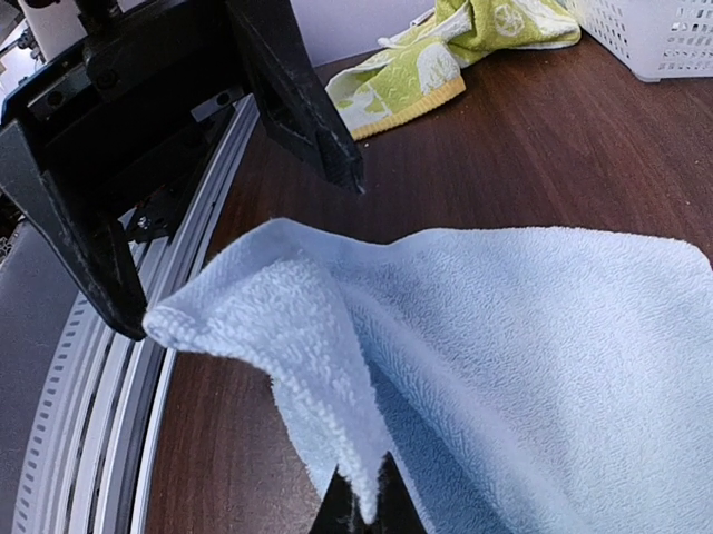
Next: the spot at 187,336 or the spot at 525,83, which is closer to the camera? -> spot at 187,336
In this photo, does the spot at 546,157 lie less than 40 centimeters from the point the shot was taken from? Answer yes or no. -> Yes.
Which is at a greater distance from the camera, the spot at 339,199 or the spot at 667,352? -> spot at 339,199
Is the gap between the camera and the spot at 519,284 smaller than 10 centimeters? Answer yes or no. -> No.
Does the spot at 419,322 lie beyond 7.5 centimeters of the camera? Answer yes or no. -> Yes.
